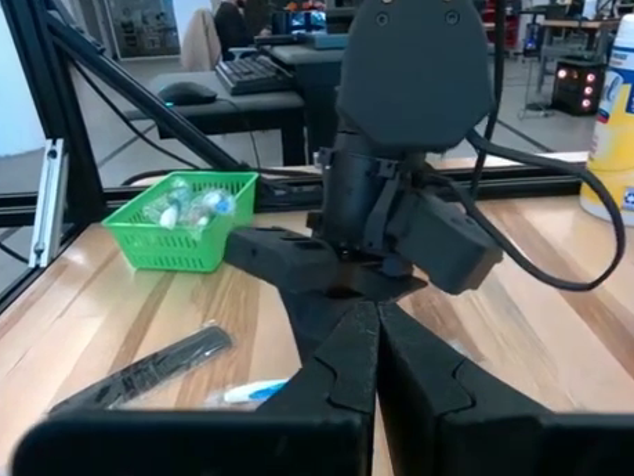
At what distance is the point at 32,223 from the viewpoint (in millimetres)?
584

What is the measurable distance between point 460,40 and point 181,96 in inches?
31.67

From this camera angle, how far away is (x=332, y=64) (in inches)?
35.24

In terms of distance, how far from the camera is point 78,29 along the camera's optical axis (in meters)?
0.491

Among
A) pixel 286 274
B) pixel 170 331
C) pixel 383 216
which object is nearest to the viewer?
pixel 286 274

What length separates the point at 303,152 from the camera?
3.389 feet

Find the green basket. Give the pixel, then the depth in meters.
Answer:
(180, 219), 0.422 meters

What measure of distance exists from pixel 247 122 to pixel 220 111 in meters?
0.058

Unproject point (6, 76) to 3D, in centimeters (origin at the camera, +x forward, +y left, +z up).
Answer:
(344.3, 232.5, 120.6)

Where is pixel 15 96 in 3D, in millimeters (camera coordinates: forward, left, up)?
(3509, 2298, 1082)

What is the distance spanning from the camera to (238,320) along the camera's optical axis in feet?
1.243

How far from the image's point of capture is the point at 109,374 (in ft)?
1.083

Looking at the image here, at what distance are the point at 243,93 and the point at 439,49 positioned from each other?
85.0cm

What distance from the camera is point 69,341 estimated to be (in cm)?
36.8

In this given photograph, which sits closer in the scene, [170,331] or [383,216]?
[383,216]

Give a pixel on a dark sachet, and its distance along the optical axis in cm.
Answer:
(147,365), 33.6 cm

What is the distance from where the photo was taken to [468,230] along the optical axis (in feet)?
0.772

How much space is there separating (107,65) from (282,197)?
24.2 centimetres

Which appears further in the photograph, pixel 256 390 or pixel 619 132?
pixel 619 132
